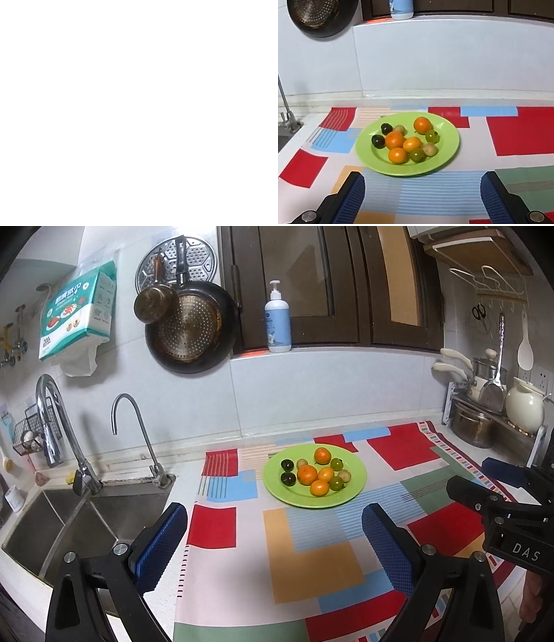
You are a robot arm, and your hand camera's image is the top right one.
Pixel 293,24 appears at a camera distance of 503 mm.
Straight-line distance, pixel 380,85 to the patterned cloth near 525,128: 397 mm.
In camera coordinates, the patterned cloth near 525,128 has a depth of 460 mm.
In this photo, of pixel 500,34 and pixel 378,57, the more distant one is pixel 378,57.
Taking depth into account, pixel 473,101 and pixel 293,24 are 566 mm apart.
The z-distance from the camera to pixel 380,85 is 571 mm.
